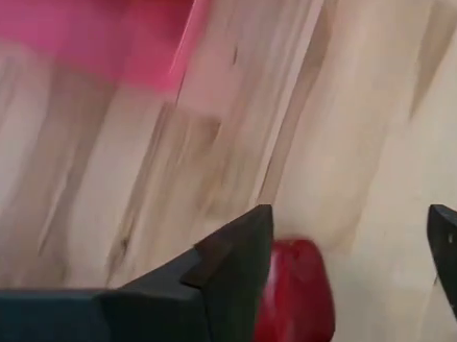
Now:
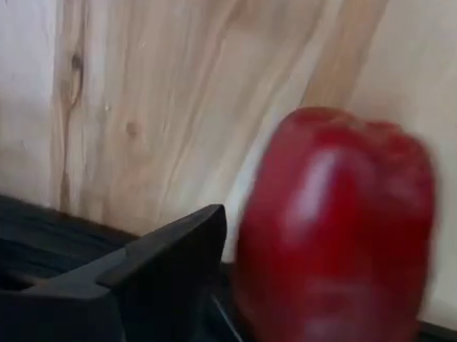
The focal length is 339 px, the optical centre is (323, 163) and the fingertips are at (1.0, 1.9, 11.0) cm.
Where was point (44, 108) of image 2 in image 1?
[99, 272]
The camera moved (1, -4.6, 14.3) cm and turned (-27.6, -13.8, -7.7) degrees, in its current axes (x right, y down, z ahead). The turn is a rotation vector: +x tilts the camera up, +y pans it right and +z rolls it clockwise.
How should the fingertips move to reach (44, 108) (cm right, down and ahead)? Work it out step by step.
Match in image 1: (99, 272)
Lens distortion: small
Corrected for the turn = (99, 272) rotated by (27.6, 13.8, 7.7) degrees = (204, 80)
Parallax in x = 204 - 44 = 160 px
Pixels from centre = 204 - 323 = -119 px
Depth = (focal length × move right - pixels from centre × move ahead) / parallax = (339 × 1 - (-119) × 14.3) / 160 = (339 - (-1701.7)) / 160 = 2040.7 / 160 = 12.8 cm
Right of the camera ≈ -10.7 cm
Down from the camera ≈ -2.1 cm
From the fingertips = (right, down, depth) - fingertips = (-10.7, -2.1, 12.8) - (1.0, 1.9, 11.0) = (-11.7, -4.0, 1.8) cm
Is that point where the fingertips would close? no
